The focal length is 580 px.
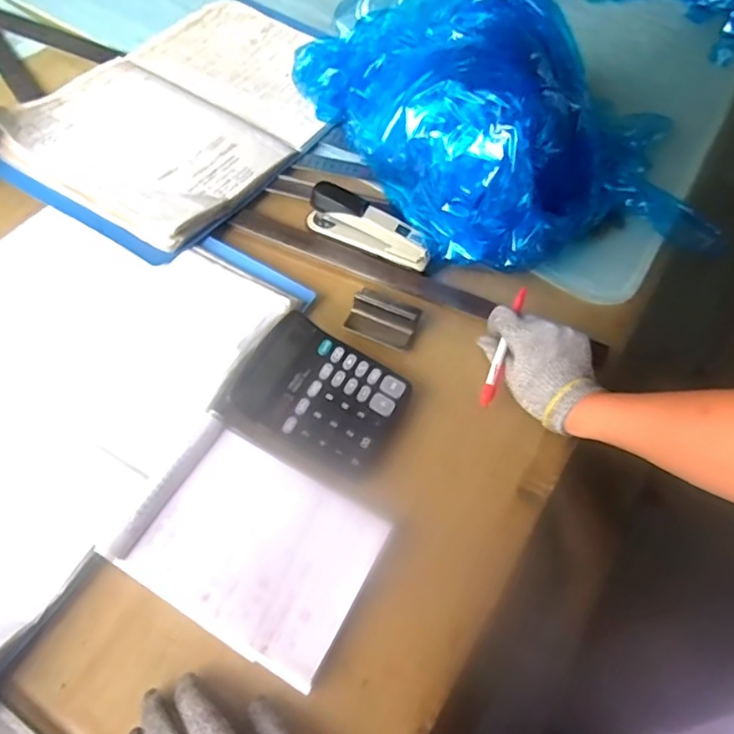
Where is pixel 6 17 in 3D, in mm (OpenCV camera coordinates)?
(-559, -543, 889)

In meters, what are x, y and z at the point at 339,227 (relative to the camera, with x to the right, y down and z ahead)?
(-0.031, -0.162, 0.665)

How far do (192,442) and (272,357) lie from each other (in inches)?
4.11

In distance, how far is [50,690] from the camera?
1.475 ft

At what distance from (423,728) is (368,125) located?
596 mm

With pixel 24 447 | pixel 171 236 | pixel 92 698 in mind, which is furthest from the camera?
pixel 171 236

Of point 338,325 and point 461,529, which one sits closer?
point 461,529

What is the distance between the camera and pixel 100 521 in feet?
1.611

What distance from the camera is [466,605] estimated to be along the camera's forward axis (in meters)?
0.496

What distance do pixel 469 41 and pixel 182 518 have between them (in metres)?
0.551

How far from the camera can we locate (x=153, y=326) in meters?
0.597

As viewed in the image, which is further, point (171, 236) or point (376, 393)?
point (171, 236)

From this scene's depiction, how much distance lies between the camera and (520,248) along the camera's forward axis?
1.996ft

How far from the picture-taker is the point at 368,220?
630 millimetres

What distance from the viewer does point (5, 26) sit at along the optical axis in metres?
0.872

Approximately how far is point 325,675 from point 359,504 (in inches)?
5.23

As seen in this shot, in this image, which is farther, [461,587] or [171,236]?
[171,236]

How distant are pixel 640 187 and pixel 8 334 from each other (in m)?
0.731

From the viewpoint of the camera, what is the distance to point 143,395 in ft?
1.843

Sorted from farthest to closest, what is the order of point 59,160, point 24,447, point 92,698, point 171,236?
1. point 59,160
2. point 171,236
3. point 24,447
4. point 92,698

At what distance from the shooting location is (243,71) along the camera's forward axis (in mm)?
821

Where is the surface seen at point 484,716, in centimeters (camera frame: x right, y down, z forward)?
(15.3, 45.2, 76.2)

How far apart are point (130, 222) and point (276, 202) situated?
168 mm
